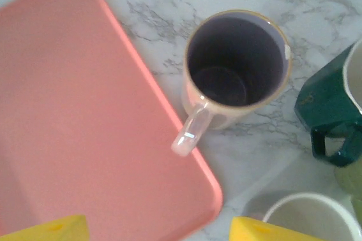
measured fingertip distance to the pink tray at (61, 116) (millimetres) ... 267
